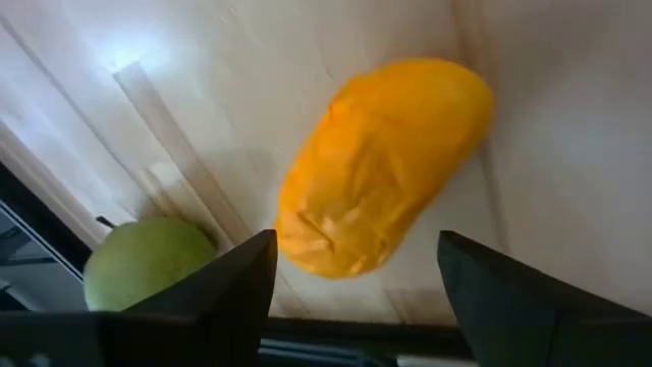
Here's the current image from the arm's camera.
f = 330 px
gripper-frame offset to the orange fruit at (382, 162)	0.005 m to the right, 0.029 m up, 0.005 m back
